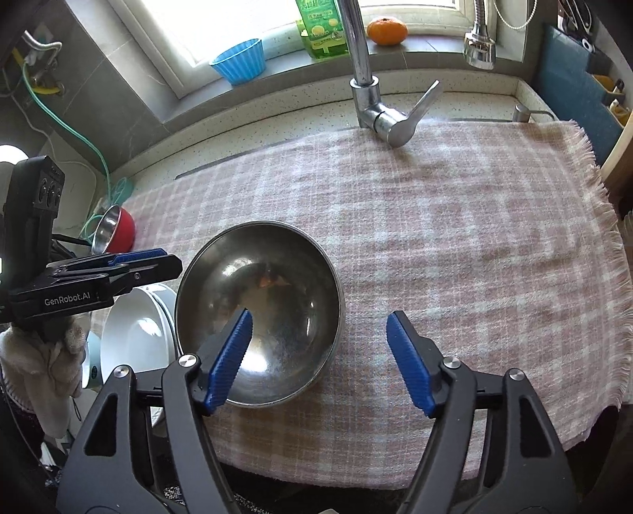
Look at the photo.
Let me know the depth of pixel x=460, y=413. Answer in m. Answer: 0.048 m.
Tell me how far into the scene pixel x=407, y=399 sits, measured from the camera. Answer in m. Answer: 0.174 m.
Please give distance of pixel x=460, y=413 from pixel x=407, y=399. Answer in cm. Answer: 15.8 cm.
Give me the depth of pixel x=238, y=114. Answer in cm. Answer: 42.5 cm.
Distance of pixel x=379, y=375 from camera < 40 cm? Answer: Yes.
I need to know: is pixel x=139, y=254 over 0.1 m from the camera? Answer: Yes.
